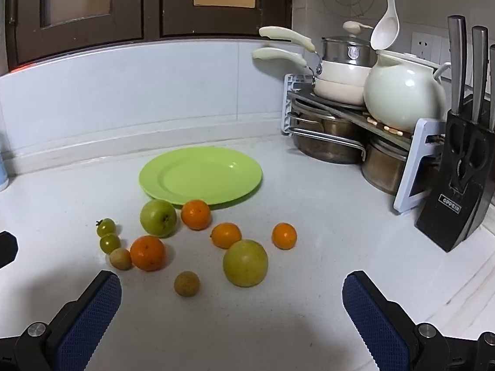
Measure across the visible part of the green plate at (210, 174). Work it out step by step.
Real size ≈ 22.0 cm
Opposite edges: (139, 176), (261, 176)
Apparent size = 261 - 139 = 122 px
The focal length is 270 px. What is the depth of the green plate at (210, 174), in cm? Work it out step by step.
Depth = focal length × real size / apparent size = 270 × 22.0 / 122 = 48.7 cm
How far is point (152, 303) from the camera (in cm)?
26.1
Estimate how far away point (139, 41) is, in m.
0.548
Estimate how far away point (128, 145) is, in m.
0.592
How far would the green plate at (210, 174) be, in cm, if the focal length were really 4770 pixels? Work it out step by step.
Depth = focal length × real size / apparent size = 4770 × 22.0 / 122 = 860.2 cm
